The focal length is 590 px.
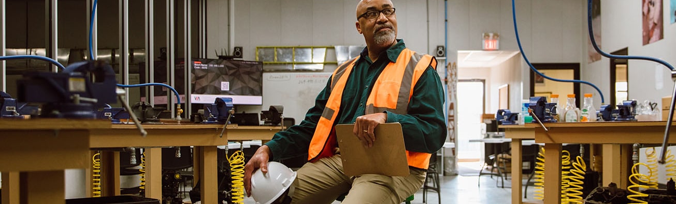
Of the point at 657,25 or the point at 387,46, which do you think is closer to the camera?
the point at 387,46

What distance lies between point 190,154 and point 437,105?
14.4 feet

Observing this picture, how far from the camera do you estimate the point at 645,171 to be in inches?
256

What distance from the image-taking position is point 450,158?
365 inches

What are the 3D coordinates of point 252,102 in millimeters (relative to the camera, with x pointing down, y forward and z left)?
(10, 9348, 1340)

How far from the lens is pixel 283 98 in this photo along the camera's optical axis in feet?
31.3

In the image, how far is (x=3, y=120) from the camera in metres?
1.14

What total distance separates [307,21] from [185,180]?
12.4 feet

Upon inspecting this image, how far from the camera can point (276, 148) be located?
7.09ft

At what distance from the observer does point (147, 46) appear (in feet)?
24.7

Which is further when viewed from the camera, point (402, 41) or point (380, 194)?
point (402, 41)

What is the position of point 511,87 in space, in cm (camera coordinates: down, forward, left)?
(-27, 1106, -332)

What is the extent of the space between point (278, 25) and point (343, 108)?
7.72 metres

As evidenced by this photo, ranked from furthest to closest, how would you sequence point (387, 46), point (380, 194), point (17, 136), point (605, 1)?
point (605, 1) → point (387, 46) → point (380, 194) → point (17, 136)

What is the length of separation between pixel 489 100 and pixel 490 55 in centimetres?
333

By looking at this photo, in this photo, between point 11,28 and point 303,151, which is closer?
point 303,151

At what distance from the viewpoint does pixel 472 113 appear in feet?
46.6

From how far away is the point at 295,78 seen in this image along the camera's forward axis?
31.4 ft

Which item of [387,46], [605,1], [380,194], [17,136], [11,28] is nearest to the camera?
[17,136]

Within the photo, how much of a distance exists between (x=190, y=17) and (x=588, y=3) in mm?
7888

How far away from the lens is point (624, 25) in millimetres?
8055

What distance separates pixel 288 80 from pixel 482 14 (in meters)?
3.37

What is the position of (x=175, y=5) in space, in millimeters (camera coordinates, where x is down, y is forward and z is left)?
(-1390, 8700, 2344)
